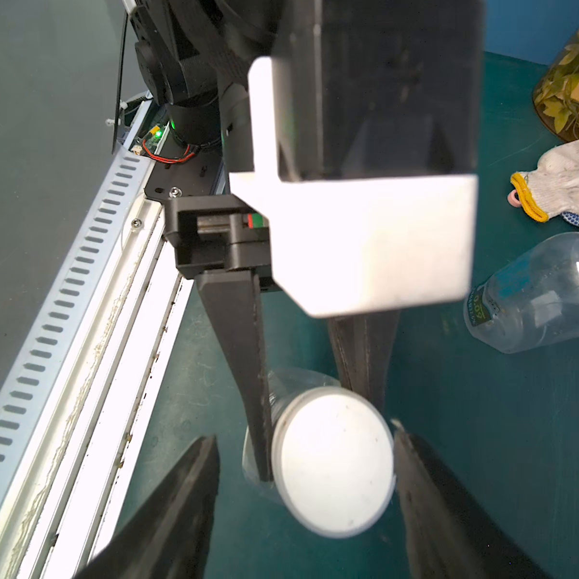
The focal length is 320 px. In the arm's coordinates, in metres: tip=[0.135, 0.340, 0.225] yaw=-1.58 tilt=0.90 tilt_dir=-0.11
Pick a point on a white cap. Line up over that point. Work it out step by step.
White cap: pixel (333, 466)
Spot straight below the gripper: (299, 454)
Offset right in the image ≈ 0.011 m
Offset up in the image ≈ -0.003 m
Image right, in the arm's axes = (cos(yaw), sin(yaw)) = (cos(-1.58), sin(-1.58)) = (-0.009, -1.000)
Image up, in the arm's axes = (-sin(yaw), cos(yaw)) = (1.000, -0.009)
Move = offset right · image right + offset up · image up = 0.011 · (-0.009, -1.000) + (-0.003) · (1.000, -0.009) = (-0.003, -0.011) m
Target = tip + move = (0.135, 0.340) + (-0.003, -0.011) = (0.132, 0.329) m
Length of the move = √((-0.003)² + (-0.011)²) = 0.011 m
Lined up before moving (within 0.02 m)? 0.011 < 0.02, so yes
